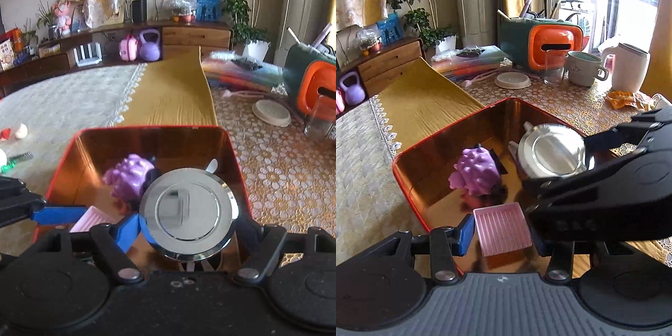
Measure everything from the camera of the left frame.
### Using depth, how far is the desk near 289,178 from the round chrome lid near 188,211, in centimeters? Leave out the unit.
19.8

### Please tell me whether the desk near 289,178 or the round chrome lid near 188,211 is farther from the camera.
desk

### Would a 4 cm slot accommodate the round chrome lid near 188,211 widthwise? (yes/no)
no

